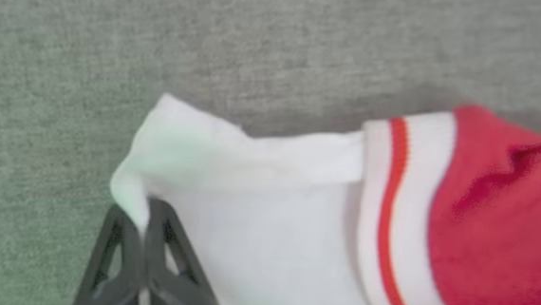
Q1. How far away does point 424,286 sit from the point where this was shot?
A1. 11.9 centimetres.

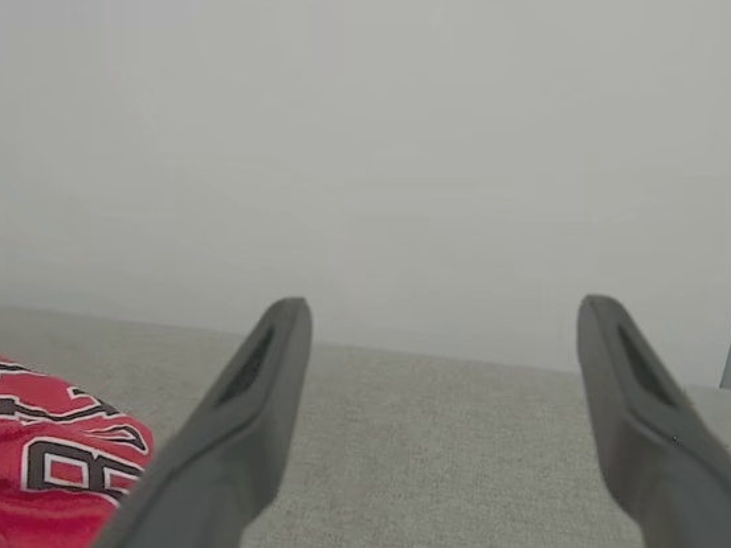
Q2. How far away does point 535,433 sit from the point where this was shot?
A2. 41.9 centimetres.

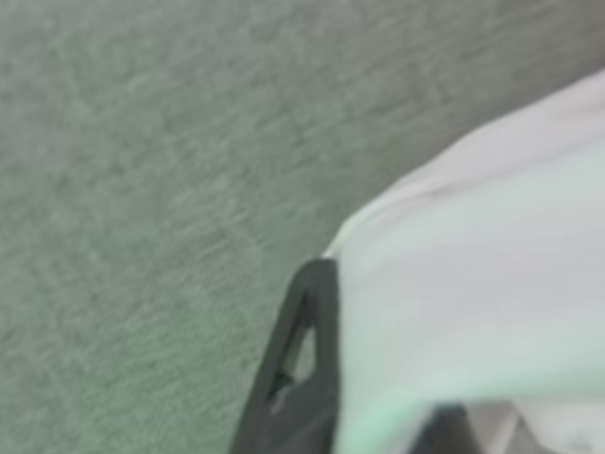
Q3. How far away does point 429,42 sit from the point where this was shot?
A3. 9.6 centimetres.

